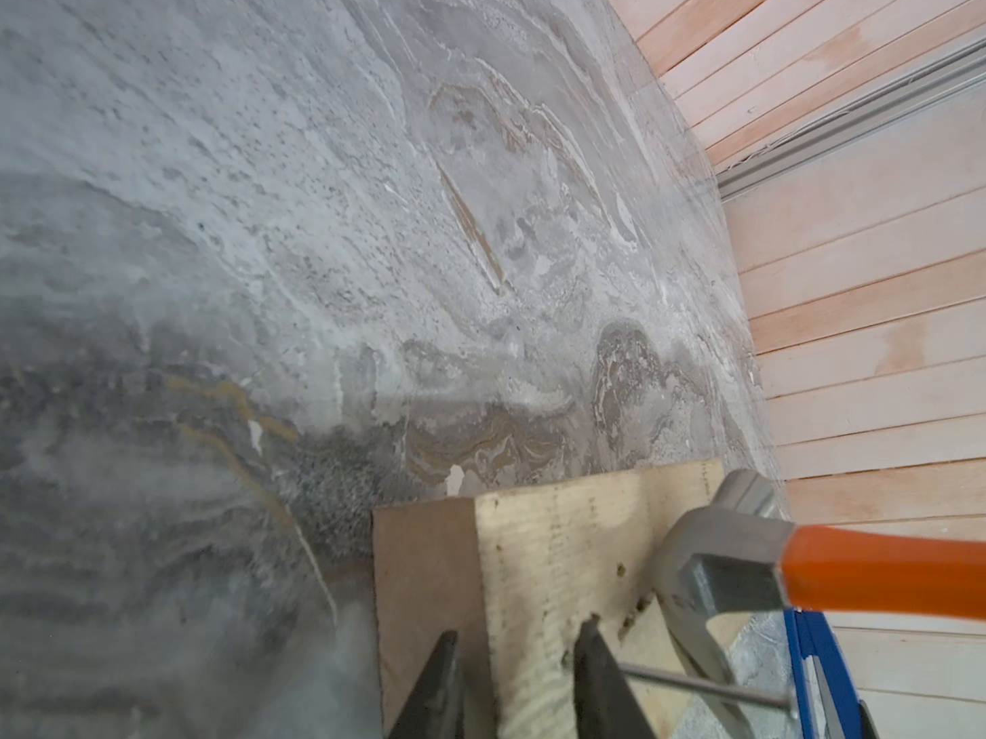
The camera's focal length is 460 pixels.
**Question:** If the end effector wanted to touch the wooden block at [506, 564], how should it shift along each of its own axes, in centimetres? Round it.
**Answer:** Left: 0 cm; up: 1 cm; forward: 1 cm.

